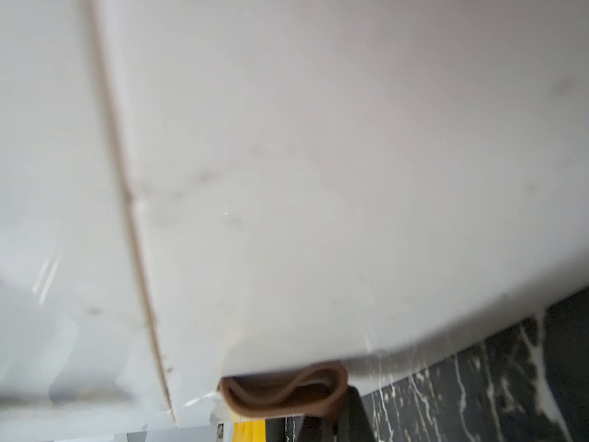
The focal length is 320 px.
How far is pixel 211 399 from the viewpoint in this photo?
10.6cm

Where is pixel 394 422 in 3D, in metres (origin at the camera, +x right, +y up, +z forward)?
(0.037, -0.068, 0.113)

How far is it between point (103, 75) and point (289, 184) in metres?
0.02

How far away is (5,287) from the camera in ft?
0.17

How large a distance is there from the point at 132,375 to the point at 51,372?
0.02 meters

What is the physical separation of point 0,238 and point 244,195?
0.03 metres

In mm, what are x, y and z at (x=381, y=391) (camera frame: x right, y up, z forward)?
(35, -63, 125)

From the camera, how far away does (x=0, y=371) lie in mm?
77

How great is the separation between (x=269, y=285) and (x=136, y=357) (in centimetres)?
4.0

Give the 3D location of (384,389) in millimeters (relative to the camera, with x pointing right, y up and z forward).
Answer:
(36, -62, 123)

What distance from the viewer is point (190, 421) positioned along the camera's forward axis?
0.13 metres

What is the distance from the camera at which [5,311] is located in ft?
0.19

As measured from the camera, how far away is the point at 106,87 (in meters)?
0.04

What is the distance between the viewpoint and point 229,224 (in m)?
0.04

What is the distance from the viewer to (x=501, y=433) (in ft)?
0.23

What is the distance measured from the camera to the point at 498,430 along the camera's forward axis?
0.232 ft
